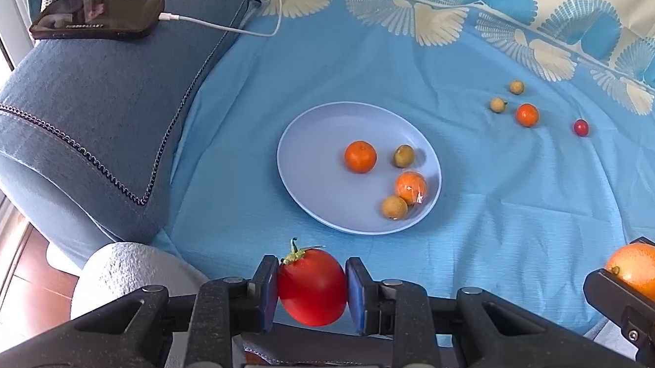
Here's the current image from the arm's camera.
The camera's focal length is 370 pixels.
Going by the picture, should the phone be shifted left or right to make it more off-centre?
left
With sorted(objs, key=lambda o: -o.x), would the phone appear before or after a detection at the image's centre column?
after
